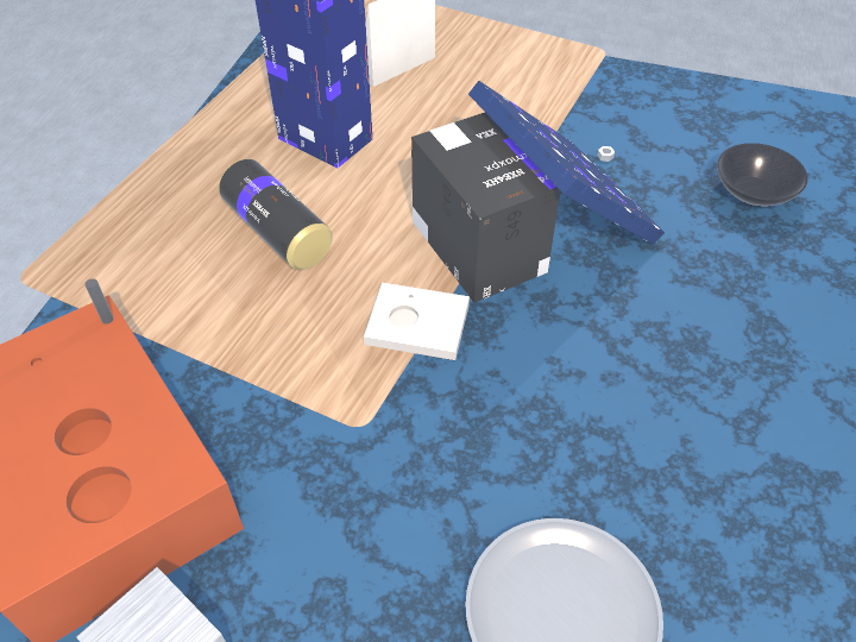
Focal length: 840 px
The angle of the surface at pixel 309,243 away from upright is 0 degrees.
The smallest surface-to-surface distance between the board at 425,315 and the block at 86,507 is 0.18 metres.
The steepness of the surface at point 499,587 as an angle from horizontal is 0 degrees.
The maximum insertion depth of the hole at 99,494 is 0.01 metres.
